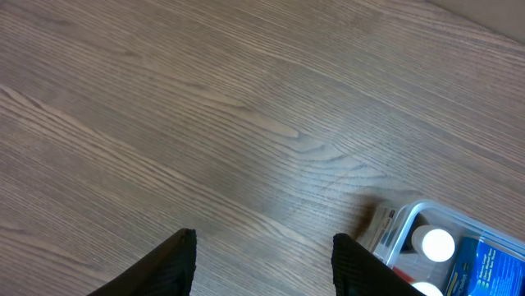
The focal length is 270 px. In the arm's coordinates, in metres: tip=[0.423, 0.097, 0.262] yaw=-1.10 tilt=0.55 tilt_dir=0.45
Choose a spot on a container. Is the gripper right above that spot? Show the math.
Container: pixel (398, 219)
Where the gripper would land: (260, 193)
Gap right in the image ≈ 0.142 m
Gap up in the image ≈ -0.021 m
Image right, in the arm's axes = (cos(yaw), sin(yaw)) = (cos(-1.10), sin(-1.10)) = (0.454, -0.891)
Image up, in the arm's axes = (-sin(yaw), cos(yaw)) = (0.891, 0.454)
Move = gap right * image right + gap up * image up = 0.142 * (0.454, -0.891) + (-0.021) * (0.891, 0.454) = (0.046, -0.136) m
Target = tip + move = (0.423, 0.097) + (0.046, -0.136) = (0.469, -0.039) m
Distance to move = sqrt(0.046^2 + (-0.136)^2) = 0.144 m
Lined up (within 0.02 m)? 0.144 >= 0.02, so no
